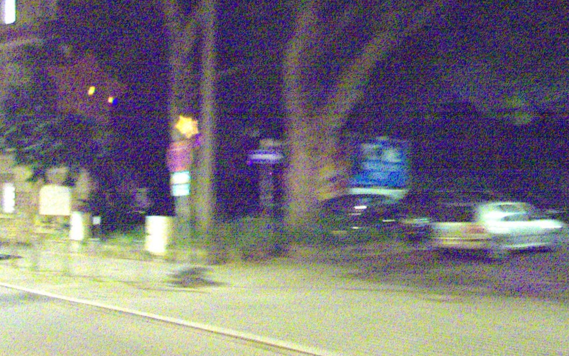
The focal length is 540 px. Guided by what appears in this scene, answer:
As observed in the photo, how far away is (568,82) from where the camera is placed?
1934cm

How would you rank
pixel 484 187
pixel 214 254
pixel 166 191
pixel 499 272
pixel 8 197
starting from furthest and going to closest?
1. pixel 8 197
2. pixel 484 187
3. pixel 166 191
4. pixel 214 254
5. pixel 499 272

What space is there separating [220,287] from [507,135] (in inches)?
1080

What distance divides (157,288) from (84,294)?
1.28 meters

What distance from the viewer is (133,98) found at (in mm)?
21505

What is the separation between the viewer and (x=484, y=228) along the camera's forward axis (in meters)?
12.2

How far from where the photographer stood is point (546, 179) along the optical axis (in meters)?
30.1

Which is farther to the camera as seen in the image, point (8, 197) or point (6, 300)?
point (8, 197)

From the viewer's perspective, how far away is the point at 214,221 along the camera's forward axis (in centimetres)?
1552

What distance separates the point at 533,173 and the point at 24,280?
29.3m

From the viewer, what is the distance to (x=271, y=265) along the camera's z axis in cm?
1334

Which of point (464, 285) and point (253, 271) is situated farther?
point (253, 271)

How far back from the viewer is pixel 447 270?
1167 centimetres

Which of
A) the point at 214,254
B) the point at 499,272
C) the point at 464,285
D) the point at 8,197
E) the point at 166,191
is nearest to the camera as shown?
the point at 464,285

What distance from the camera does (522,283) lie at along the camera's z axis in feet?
31.2

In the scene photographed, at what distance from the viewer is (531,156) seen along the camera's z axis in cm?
3110

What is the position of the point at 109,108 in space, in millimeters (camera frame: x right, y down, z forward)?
(-5898, -2261, 19478)

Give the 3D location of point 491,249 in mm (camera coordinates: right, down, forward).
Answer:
(4787, 1589, 12063)

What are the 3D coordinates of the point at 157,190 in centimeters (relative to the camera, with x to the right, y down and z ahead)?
(-578, 59, 2592)

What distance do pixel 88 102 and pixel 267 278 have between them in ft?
31.6

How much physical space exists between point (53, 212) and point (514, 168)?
25879 mm

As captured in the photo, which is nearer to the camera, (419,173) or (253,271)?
(253,271)

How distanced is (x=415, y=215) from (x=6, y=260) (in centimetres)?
1346
